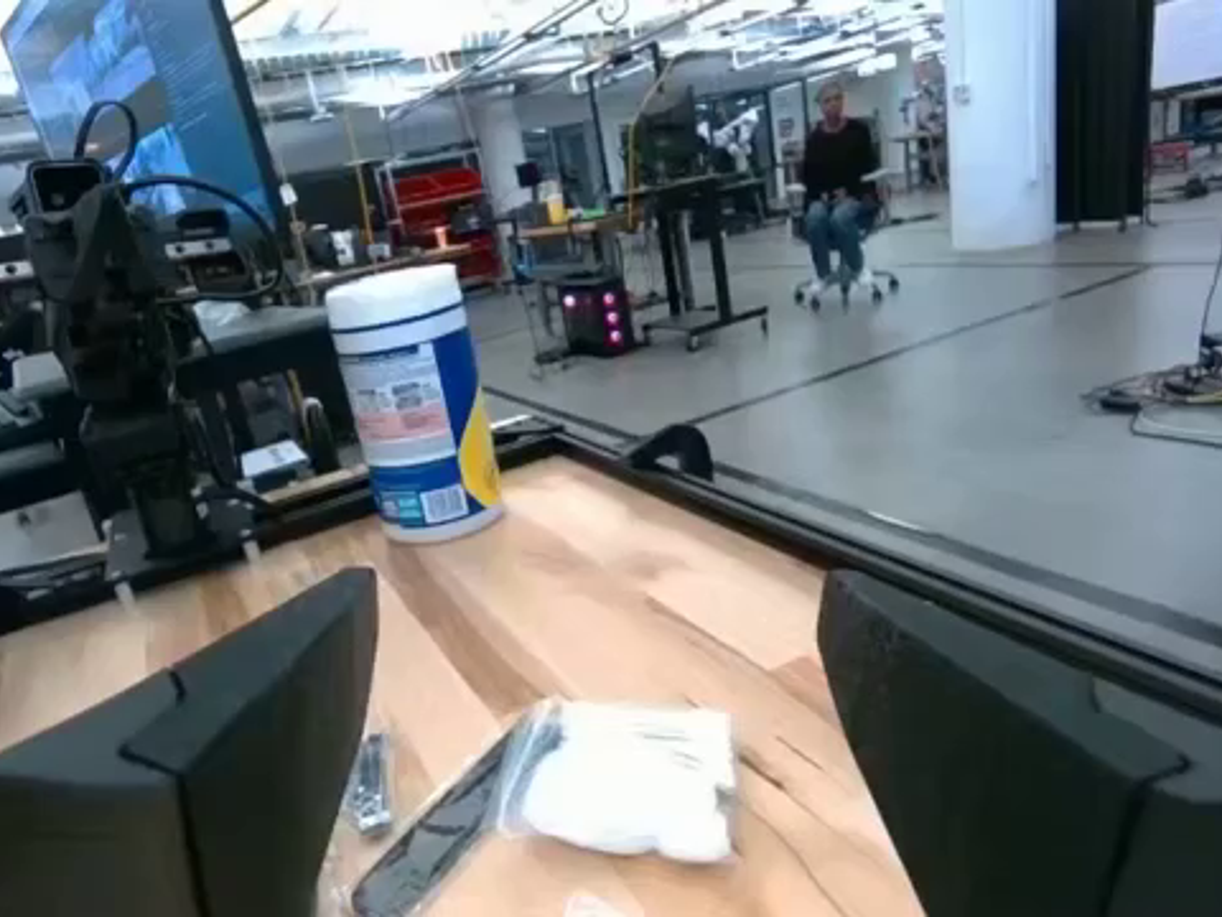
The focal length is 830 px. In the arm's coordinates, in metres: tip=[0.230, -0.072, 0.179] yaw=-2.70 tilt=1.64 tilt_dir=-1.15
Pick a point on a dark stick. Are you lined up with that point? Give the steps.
Dark stick: at (446, 829)
Where the gripper would land if lowered straight down: below the picture
Gap right in the picture: about -0.083 m
Gap up in the picture: about 0.202 m
Picture right, in the arm's axes = (cos(yaw), sin(yaw)) = (cos(-2.70), sin(-2.70)) = (-0.904, -0.427)
Picture up, in the arm's axes = (-sin(yaw), cos(yaw)) = (0.427, -0.904)
Move = gap right * picture right + gap up * picture up = -0.083 * (-0.904, -0.427) + 0.202 * (0.427, -0.904) = (0.161, -0.147) m
Goal = tip + move = (0.230, -0.072) + (0.161, -0.147) = (0.391, -0.219) m
Distance to move = sqrt(0.161^2 + (-0.147)^2) = 0.218 m
Lined up (within 0.02 m)? 0.218 >= 0.02, so no
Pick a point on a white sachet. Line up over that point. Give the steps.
White sachet: at (637, 780)
Where the gripper would land if lowered straight down: below the picture
Gap right in the picture: about 0.003 m
Gap up in the picture: about 0.184 m
Picture right, in the arm's axes = (cos(yaw), sin(yaw)) = (cos(-2.70), sin(-2.70)) = (-0.904, -0.427)
Picture up, in the arm's axes = (-sin(yaw), cos(yaw)) = (0.427, -0.904)
Move = gap right * picture right + gap up * picture up = 0.003 * (-0.904, -0.427) + 0.184 * (0.427, -0.904) = (0.076, -0.168) m
Goal = tip + move = (0.230, -0.072) + (0.076, -0.168) = (0.306, -0.240) m
Distance to move = sqrt(0.076^2 + (-0.168)^2) = 0.184 m
Lined up already (within 0.02 m)? 0.184 >= 0.02, so no
